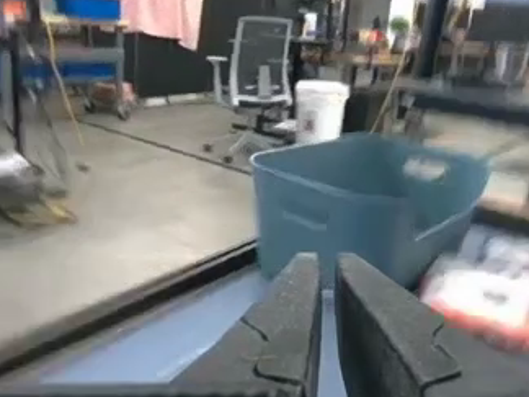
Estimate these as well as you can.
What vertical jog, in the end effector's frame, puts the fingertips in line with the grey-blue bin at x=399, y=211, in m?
down by 0.124

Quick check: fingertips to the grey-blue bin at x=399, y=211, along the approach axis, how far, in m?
0.327

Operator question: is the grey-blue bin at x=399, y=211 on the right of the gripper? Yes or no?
Yes

